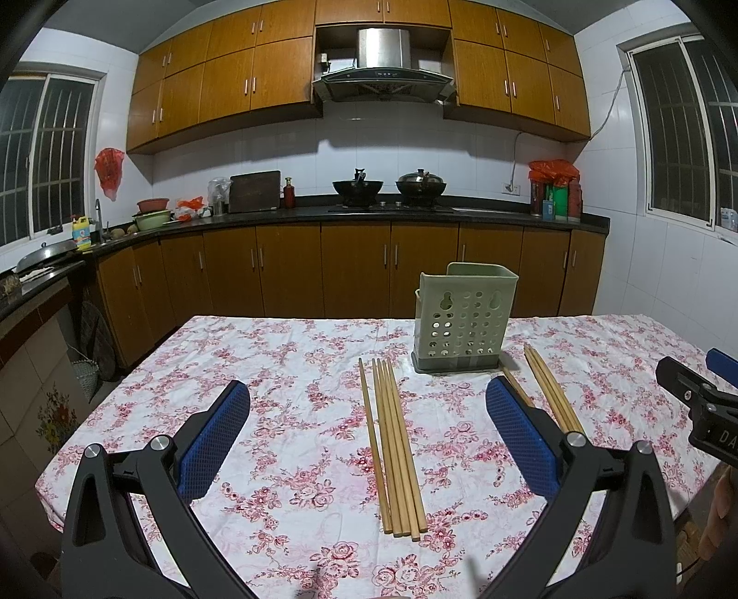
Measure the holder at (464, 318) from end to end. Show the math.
Real span ≈ 15.9 cm
Edges: (460, 371), (469, 262)
Span in the image = √((469 − 460)² + (371 − 262)²) = 109 px
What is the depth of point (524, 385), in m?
0.347
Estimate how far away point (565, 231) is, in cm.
147.7
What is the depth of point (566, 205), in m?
1.711
